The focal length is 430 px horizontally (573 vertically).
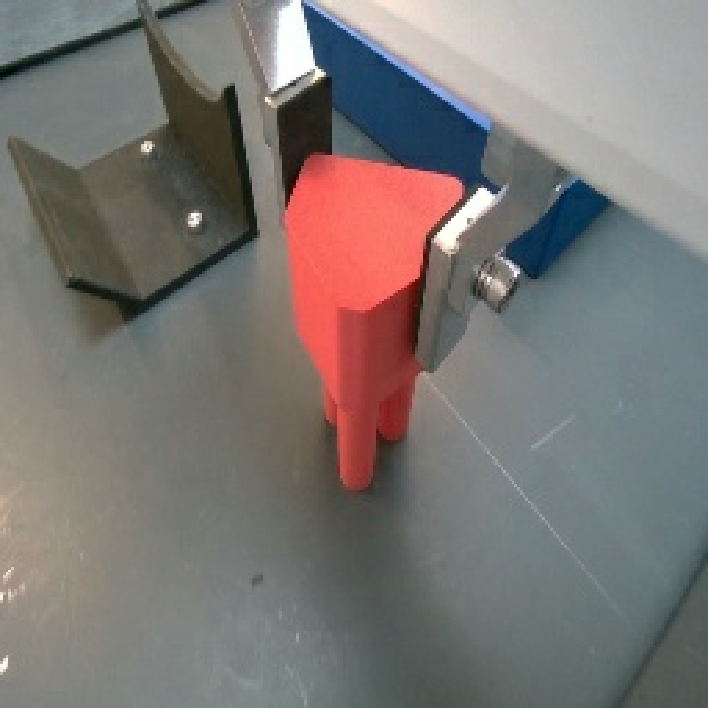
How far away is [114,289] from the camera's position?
228 mm

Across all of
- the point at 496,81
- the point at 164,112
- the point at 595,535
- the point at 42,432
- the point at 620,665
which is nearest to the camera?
the point at 496,81

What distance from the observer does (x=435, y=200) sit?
0.138m

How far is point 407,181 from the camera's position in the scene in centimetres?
14.2

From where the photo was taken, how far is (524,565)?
0.180m

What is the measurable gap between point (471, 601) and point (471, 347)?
0.099 meters

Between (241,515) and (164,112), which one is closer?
(241,515)

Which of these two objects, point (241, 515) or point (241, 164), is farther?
point (241, 164)

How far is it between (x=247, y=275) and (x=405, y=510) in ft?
0.458

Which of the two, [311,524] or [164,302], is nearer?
[311,524]

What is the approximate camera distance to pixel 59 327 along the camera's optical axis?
24.2 centimetres

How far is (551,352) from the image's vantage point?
23.0cm

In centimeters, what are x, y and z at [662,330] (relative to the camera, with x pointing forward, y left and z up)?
(23.6, -17.5, 1.0)

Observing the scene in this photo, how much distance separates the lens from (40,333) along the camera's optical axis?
240mm

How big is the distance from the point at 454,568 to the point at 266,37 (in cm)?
16.4

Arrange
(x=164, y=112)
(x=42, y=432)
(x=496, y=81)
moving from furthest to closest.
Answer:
(x=164, y=112) > (x=42, y=432) > (x=496, y=81)

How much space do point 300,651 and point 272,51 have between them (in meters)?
0.160

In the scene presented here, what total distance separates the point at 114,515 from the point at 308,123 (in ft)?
0.499

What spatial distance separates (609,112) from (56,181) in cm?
30.3

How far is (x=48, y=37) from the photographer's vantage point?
1.251 ft

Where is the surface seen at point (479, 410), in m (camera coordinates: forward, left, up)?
(0.214, -0.067, -0.021)

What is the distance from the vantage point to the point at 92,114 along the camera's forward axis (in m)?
0.343

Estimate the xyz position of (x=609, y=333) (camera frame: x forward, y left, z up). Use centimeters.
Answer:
(23.6, -14.5, 0.9)
